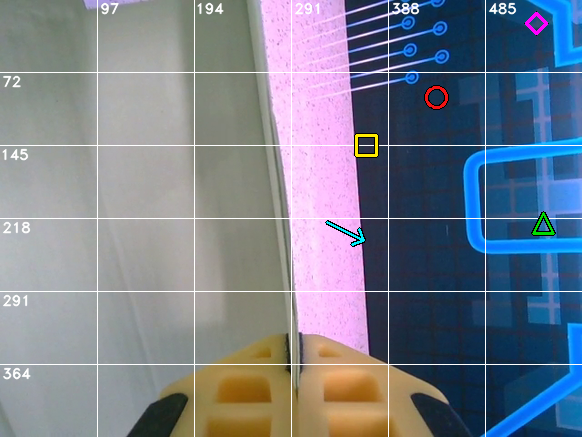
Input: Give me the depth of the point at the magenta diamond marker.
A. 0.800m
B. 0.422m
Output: B
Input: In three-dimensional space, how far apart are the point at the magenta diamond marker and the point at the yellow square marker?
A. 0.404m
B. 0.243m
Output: B
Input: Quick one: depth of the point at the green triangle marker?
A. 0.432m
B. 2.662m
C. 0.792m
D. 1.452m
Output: A
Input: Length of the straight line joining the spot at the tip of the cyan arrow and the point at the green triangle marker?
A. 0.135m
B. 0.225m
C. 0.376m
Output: B
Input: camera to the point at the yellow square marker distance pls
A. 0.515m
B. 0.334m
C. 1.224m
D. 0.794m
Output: A
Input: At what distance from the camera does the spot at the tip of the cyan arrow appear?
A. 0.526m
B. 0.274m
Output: A
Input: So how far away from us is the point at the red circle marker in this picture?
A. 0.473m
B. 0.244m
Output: A
